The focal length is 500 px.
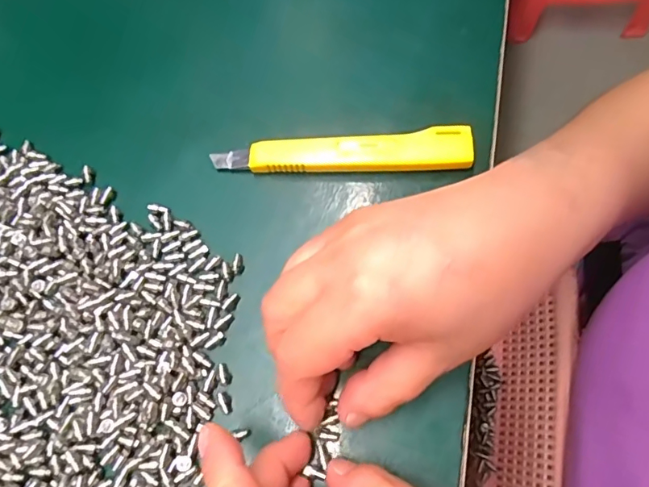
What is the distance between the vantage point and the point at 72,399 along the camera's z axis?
0.23 m

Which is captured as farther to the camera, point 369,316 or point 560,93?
point 560,93

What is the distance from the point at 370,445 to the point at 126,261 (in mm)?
147

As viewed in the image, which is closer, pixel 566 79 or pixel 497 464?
pixel 497 464

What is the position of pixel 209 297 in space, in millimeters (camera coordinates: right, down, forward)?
(-55, 26, 245)

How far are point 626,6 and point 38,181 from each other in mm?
1258

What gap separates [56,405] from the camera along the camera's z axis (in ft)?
0.77

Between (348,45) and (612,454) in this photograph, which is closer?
(612,454)

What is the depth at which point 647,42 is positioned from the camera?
3.815 ft

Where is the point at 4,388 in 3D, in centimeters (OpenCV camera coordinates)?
(-14.7, 6.7, 24.0)

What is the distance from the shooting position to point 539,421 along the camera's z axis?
0.33 metres

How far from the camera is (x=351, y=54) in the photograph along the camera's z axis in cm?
49.8

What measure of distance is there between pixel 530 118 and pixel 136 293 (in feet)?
4.46

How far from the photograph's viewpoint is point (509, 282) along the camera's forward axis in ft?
0.58

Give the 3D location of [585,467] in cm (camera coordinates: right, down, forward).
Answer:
(12.2, 10.5, 22.6)

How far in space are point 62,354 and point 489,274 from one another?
19.7 cm

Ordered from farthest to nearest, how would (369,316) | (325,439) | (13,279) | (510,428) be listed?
1. (510,428)
2. (13,279)
3. (325,439)
4. (369,316)

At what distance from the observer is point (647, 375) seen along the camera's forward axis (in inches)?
8.23

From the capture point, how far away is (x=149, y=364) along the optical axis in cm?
23.6

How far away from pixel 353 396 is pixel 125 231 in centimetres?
14.4

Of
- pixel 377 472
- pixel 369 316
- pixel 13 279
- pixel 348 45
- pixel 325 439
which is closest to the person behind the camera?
pixel 369 316

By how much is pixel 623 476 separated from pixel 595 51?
126.6 centimetres

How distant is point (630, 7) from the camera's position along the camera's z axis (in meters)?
1.08
